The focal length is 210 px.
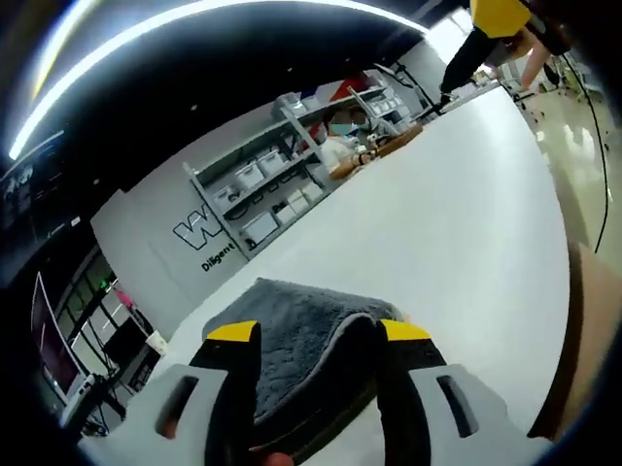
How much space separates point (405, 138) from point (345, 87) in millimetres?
3940

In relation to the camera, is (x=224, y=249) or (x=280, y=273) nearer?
(x=280, y=273)

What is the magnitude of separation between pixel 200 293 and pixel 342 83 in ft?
16.684

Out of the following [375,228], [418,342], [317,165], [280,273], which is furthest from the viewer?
[317,165]

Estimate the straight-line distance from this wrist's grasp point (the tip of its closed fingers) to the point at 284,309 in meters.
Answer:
0.077

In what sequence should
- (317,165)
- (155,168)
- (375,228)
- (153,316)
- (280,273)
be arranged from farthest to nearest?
(317,165)
(155,168)
(153,316)
(280,273)
(375,228)

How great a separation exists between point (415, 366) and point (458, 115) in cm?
125.5

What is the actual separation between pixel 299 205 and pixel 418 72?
210.21 inches

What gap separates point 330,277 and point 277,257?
41.0 centimetres

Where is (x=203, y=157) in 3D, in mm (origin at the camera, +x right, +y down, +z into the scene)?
(-1630, -1097, 2567)

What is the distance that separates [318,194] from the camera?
9.334 ft

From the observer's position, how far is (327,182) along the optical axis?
1.935 m

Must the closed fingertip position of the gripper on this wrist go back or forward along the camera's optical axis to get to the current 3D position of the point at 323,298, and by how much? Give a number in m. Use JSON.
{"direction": "forward", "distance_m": 0.046}

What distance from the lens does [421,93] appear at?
1460 millimetres

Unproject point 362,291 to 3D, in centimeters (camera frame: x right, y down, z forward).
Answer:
(4.8, 6.0, 19.8)

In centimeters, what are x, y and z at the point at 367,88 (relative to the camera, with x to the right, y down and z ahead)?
(127.8, -344.1, 393.2)

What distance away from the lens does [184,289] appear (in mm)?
2240

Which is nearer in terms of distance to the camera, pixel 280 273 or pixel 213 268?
pixel 280 273

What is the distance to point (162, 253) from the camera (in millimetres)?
2175

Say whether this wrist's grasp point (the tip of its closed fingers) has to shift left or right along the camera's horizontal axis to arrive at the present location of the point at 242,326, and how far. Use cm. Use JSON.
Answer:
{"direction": "left", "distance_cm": 3.6}

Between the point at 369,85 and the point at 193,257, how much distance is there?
5.009 meters

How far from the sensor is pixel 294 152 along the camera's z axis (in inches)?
110.08

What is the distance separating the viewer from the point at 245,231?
94.35 inches

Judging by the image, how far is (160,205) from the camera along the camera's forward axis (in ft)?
7.344

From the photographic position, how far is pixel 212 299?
0.853 meters

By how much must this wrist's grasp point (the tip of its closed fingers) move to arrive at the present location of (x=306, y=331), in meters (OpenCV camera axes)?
(-0.003, 0.024, 0.018)

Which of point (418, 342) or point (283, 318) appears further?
point (283, 318)
